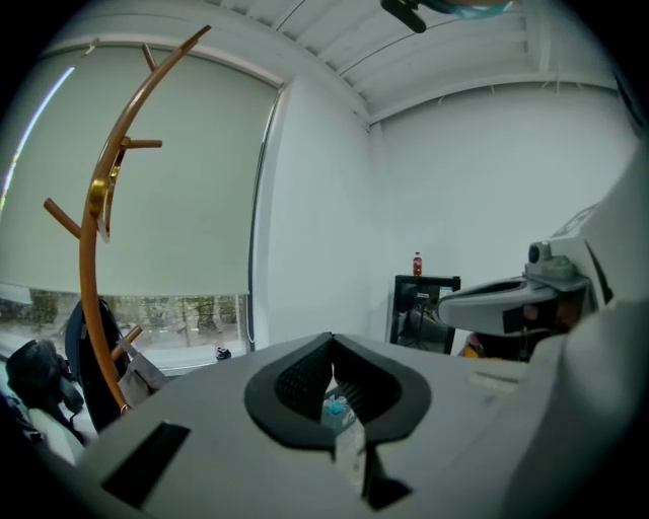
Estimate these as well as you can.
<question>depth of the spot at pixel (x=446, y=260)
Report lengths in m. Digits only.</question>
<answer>1.026</answer>
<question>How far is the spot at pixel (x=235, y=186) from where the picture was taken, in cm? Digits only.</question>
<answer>76.4</answer>
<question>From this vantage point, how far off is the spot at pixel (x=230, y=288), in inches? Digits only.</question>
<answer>29.6</answer>
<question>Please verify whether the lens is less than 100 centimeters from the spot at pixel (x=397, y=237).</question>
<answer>No.</answer>
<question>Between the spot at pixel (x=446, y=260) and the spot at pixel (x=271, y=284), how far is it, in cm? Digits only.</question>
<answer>125.6</answer>
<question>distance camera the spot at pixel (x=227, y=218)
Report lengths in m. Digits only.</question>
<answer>0.743</answer>
